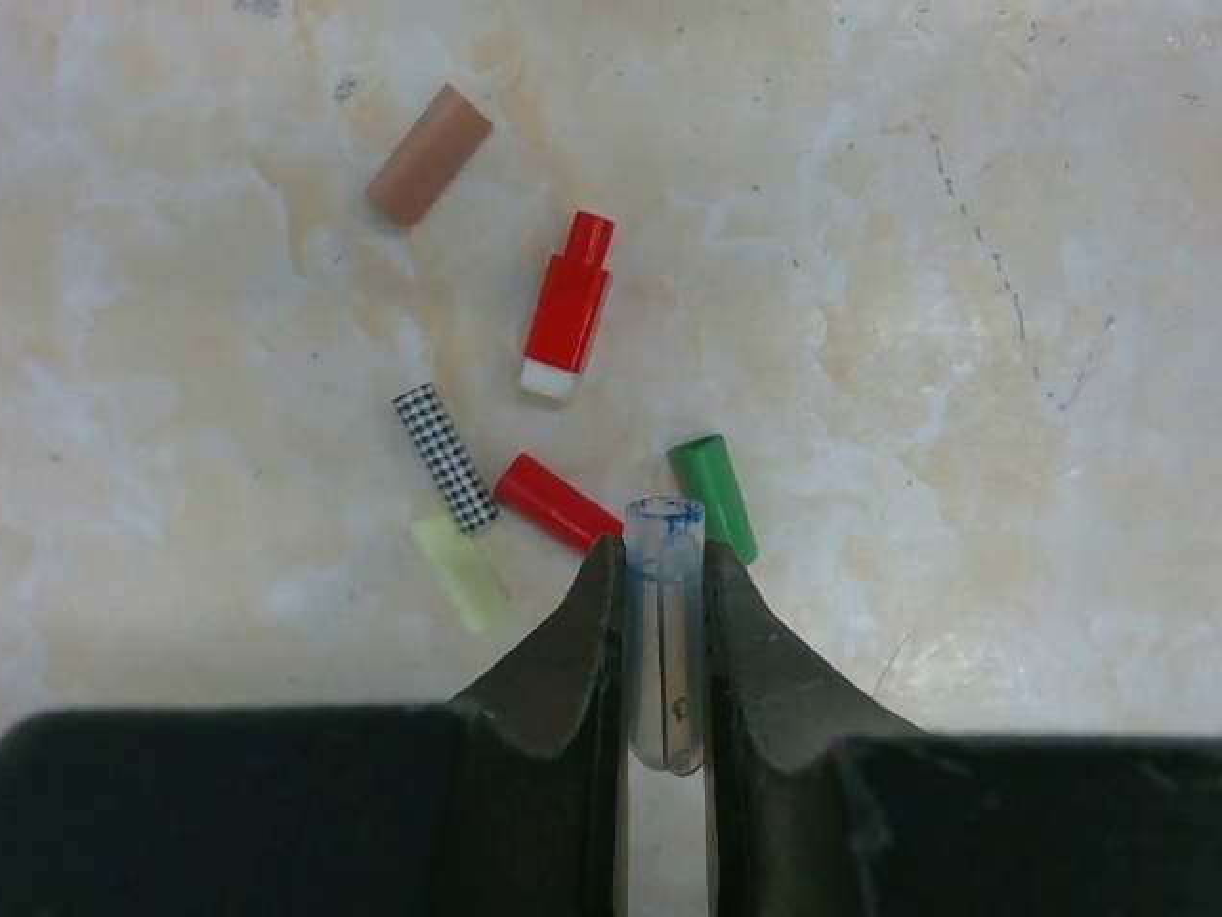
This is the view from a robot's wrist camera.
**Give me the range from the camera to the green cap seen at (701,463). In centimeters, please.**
18.5 cm

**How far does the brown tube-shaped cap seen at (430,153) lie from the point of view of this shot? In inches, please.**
6.9 in

